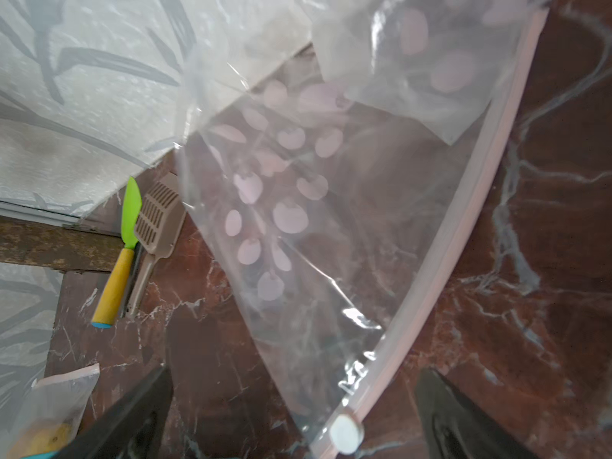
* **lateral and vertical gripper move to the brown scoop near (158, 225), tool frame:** Left by 16.7 centimetres; down by 4.9 centimetres
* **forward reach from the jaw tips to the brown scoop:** 22.5 centimetres
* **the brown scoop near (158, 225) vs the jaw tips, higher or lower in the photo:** Higher
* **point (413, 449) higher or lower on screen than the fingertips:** Lower
